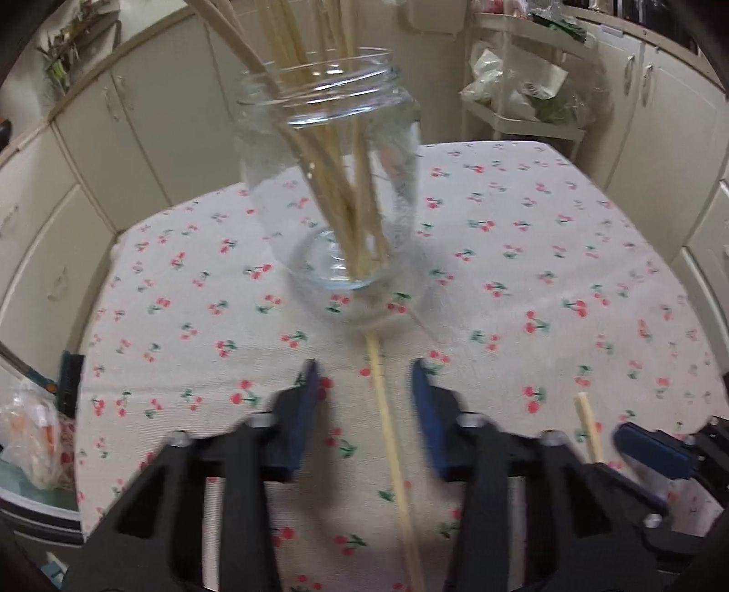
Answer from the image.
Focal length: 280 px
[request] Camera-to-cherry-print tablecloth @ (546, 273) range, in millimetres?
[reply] about 153 mm
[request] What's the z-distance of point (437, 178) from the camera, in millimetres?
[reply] about 217 mm
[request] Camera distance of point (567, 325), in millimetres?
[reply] about 131 mm
